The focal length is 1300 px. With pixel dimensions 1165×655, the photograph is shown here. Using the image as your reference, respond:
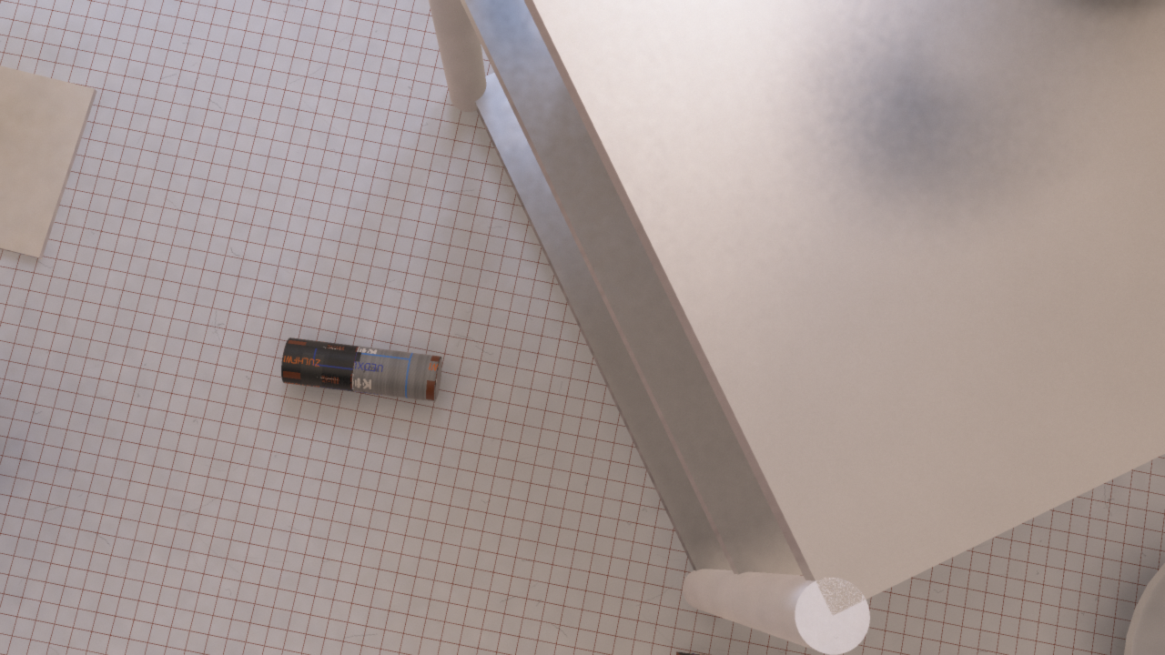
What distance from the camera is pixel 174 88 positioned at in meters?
0.627

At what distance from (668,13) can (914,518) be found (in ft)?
0.475

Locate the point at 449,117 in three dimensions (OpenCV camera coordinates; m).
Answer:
(-0.064, -0.101, 0.628)

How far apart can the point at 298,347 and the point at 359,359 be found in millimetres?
29

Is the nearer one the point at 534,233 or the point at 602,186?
the point at 602,186

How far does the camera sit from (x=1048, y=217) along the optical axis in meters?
0.336

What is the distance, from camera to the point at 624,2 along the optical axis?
0.344 m

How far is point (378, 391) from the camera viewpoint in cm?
58.9

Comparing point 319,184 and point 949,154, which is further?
point 319,184

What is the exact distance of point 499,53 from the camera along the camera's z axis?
481mm

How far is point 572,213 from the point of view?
470mm

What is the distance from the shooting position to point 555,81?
1.572 feet

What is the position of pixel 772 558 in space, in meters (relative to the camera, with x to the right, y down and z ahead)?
(0.066, 0.080, 0.451)

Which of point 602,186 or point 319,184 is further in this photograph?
point 319,184

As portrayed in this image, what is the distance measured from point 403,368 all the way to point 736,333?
0.928 feet

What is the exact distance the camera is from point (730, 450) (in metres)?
0.457

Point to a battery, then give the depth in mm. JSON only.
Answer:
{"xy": [361, 369], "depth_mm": 584}

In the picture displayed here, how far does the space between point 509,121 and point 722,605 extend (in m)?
0.265
